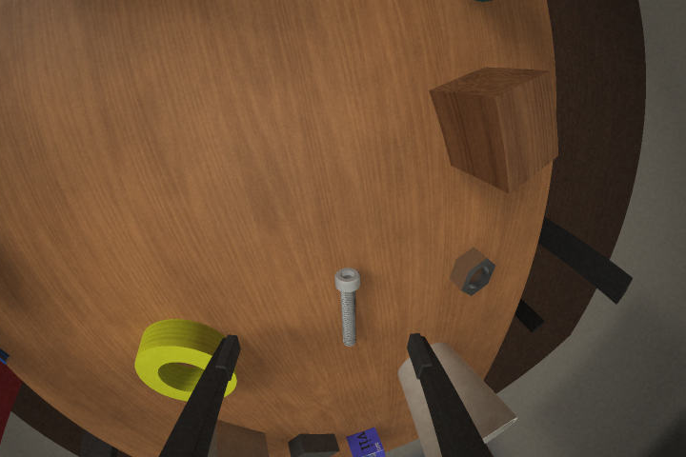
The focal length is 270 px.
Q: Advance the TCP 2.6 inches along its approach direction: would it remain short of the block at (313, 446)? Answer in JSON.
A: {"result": false}
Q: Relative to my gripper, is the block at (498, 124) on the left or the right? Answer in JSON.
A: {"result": "right"}
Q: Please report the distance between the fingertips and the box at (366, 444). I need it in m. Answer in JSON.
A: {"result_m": 0.241}
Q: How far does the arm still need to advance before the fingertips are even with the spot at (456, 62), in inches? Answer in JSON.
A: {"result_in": 1.0}
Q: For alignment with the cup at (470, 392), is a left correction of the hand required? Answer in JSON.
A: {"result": false}
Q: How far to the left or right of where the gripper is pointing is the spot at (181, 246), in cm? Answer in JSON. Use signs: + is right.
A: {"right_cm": -6.3}
